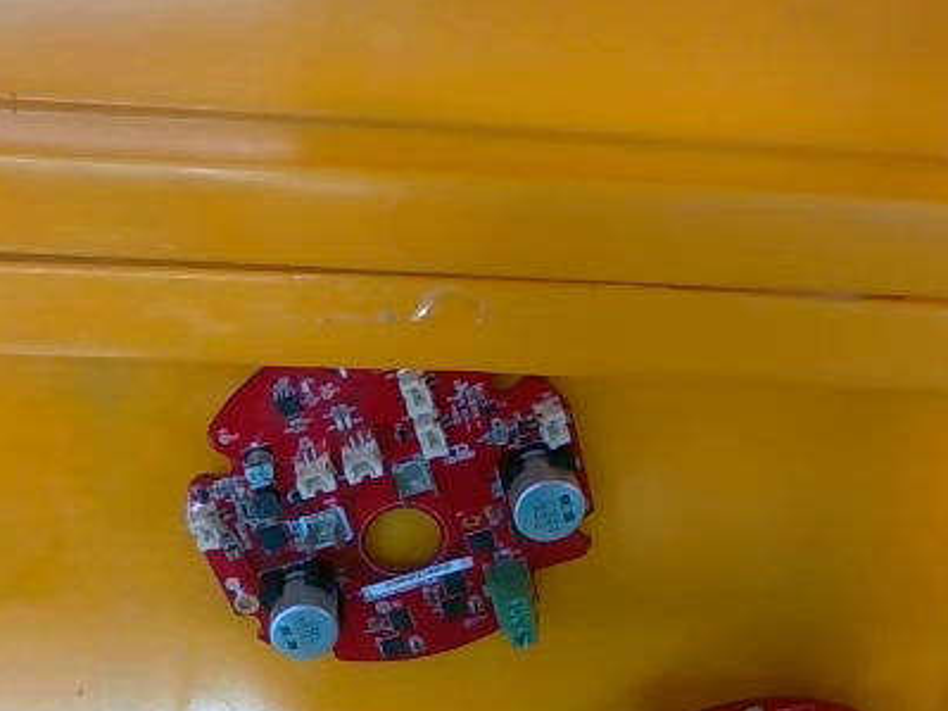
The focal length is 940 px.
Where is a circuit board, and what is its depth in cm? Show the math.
Position in the image: (305, 474)
Edge pixels: (188, 514), (585, 514)
Span in pixels = 585 - 188 = 397 px
Real span ≈ 9.0 cm
Depth = focal length × real span / span in pixels = 940 × 9.0 / 397 = 21.3 cm
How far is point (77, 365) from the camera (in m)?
0.21
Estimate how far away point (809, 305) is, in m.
0.15
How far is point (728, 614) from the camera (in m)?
0.24
